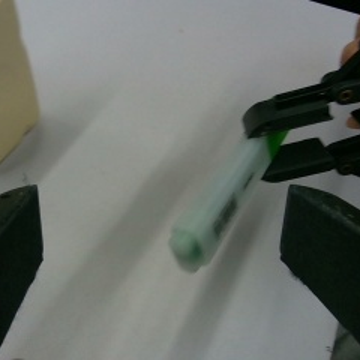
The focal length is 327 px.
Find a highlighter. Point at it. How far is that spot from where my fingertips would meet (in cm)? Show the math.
Where the fingertips would meet: at (164, 202), depth ≈ 11.4 cm
Highlighter: at (221, 209), depth ≈ 14.8 cm
Forward = object depth − fingertip depth = 14.8 − 11.4 = 3.4 cm
Right of the fingertips ≈ 2.9 cm
Down from the fingertips ≈ 0.6 cm
Total distance = √(forward² + right² + down²) = √(3.4² + 2.9² + 0.6²) = 4.5 cm
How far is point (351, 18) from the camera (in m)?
0.406
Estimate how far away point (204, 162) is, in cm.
26.8
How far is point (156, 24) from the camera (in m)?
0.370
